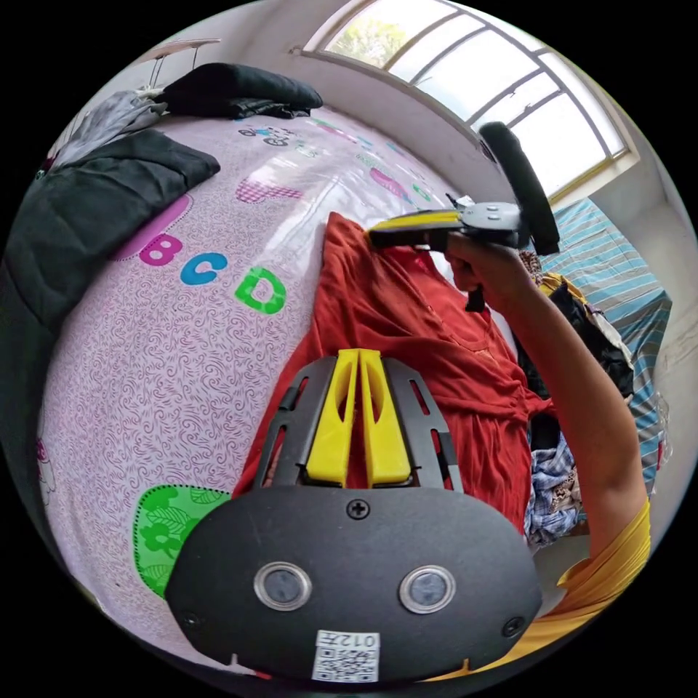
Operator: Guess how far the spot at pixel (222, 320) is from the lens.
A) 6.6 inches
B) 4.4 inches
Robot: A) 6.6 inches
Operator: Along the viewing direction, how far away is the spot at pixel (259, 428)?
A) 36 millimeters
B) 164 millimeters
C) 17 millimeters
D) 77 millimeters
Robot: B) 164 millimeters
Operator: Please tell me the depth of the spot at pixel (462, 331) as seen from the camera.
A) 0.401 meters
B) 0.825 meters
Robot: A) 0.401 meters
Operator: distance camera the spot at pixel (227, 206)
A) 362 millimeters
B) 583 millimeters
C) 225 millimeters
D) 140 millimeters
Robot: C) 225 millimeters
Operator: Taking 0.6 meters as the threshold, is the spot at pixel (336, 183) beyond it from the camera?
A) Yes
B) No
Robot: B) No
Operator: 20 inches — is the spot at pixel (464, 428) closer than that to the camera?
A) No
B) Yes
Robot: B) Yes
